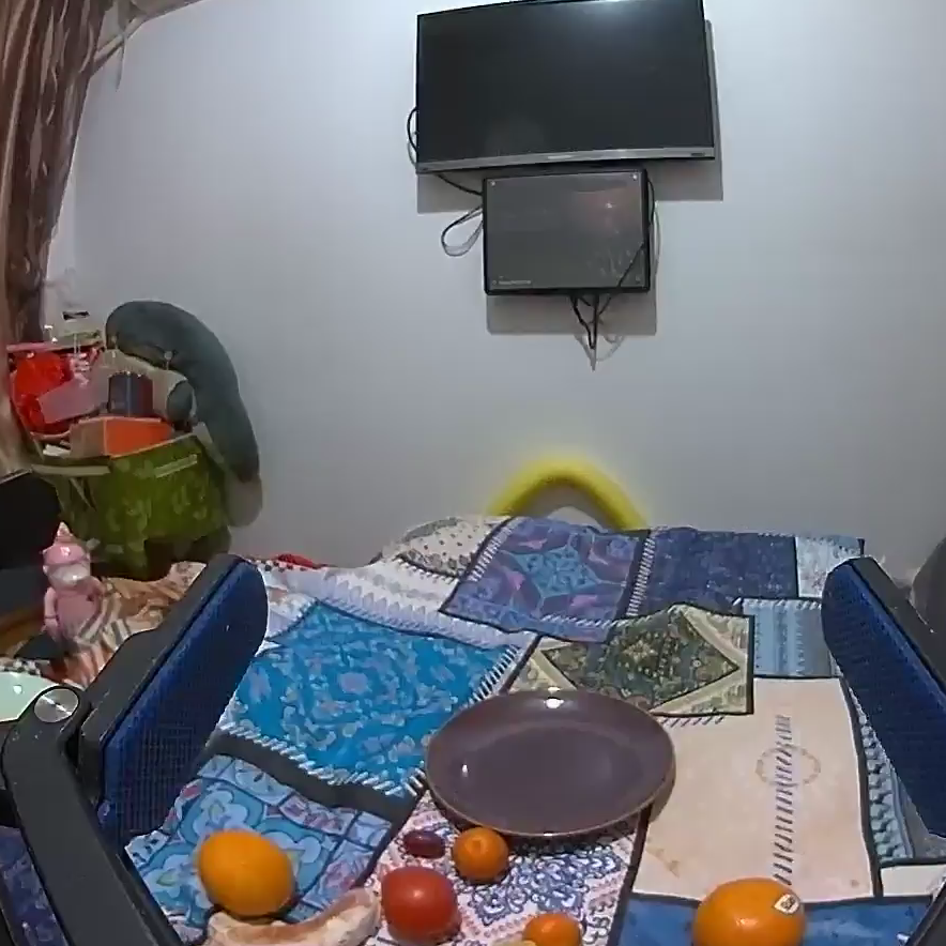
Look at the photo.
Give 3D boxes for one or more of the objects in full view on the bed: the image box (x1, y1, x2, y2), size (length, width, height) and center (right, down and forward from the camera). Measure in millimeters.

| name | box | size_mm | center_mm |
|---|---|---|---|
| red tomato | [381, 866, 460, 946] | [45, 31, 38] | [-39, 272, 343] |
| orange fruit | [196, 828, 295, 918] | [62, 45, 40] | [-153, 269, 358] |

